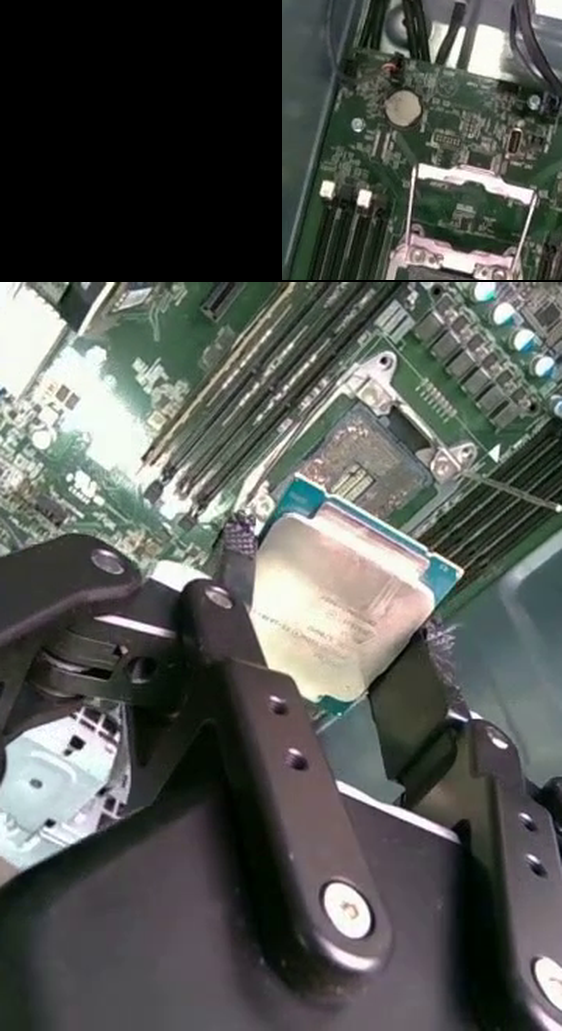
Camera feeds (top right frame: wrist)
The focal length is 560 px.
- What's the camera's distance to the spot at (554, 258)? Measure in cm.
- It's roughly 29.7 centimeters from the lens.
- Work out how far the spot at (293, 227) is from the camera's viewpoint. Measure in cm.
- Its depth is about 31.2 centimeters.
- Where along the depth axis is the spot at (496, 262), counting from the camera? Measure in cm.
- About 29.7 centimeters from the camera.
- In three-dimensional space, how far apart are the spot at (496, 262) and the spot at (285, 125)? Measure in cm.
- 12.9 centimeters
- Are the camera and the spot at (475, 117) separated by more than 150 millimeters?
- yes
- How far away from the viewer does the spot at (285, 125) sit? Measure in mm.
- It's 273 millimeters away.
